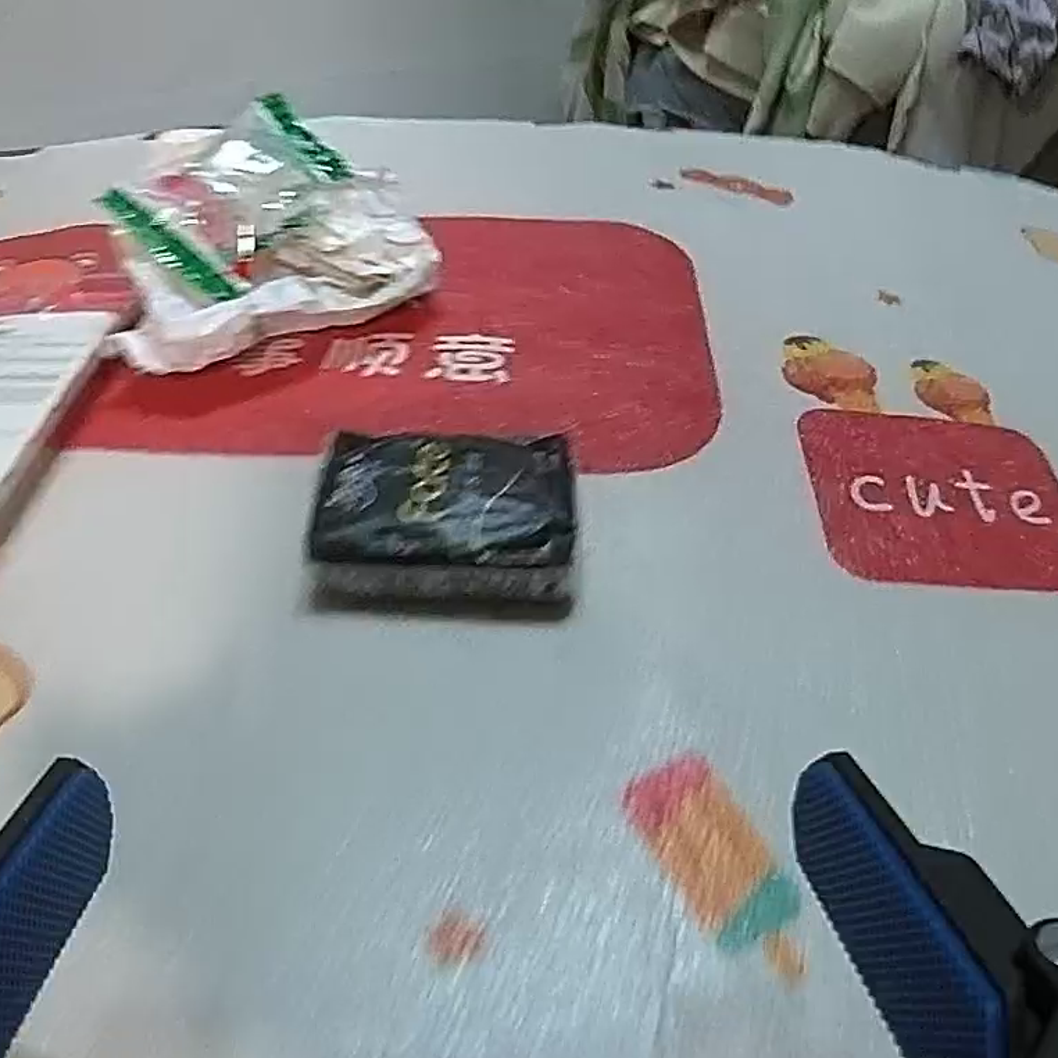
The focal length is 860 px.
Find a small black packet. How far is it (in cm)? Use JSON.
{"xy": [444, 510], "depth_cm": 20.3}
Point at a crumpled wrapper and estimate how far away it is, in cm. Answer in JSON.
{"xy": [267, 253], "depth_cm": 27.8}
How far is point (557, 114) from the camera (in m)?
1.11
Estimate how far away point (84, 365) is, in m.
0.27
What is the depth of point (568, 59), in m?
1.02
